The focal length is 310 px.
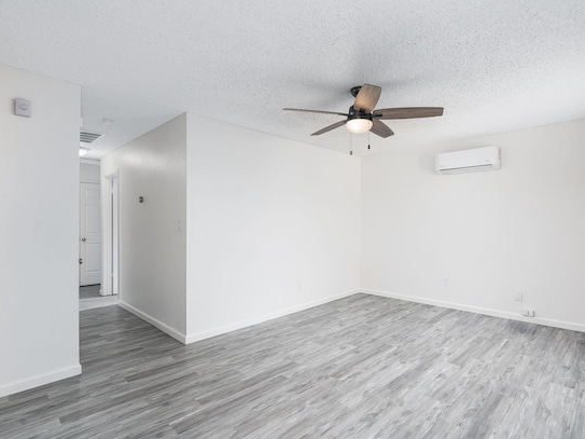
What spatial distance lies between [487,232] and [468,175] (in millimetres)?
874

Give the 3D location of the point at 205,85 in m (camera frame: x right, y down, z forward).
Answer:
(-0.77, -1.19, 2.89)

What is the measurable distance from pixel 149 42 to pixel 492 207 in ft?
14.5

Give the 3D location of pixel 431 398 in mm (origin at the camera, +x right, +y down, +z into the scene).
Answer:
(1055, 1353, 2295)

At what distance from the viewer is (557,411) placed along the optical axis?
2.06 m

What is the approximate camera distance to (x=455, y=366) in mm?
2786

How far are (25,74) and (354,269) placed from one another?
496 cm

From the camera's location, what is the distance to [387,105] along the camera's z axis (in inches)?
128

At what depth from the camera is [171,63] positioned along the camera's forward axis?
250cm

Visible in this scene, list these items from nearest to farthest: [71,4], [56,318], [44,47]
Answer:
1. [71,4]
2. [44,47]
3. [56,318]

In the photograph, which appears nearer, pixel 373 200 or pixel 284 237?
pixel 284 237

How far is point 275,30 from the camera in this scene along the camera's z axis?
6.68 feet

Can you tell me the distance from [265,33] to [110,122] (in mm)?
2739

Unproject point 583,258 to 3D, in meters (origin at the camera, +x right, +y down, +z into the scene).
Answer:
(3.47, 0.46, 3.52)

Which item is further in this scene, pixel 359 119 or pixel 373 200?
pixel 373 200

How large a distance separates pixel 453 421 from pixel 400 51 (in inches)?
101

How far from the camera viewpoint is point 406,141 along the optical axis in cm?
471

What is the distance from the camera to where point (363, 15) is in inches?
72.9

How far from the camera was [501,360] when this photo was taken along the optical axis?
2.86 meters

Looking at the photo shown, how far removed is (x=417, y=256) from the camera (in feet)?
16.5

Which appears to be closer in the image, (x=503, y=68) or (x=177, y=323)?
(x=503, y=68)

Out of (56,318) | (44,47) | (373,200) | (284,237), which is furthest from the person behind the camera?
(373,200)

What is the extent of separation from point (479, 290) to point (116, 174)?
5902 mm
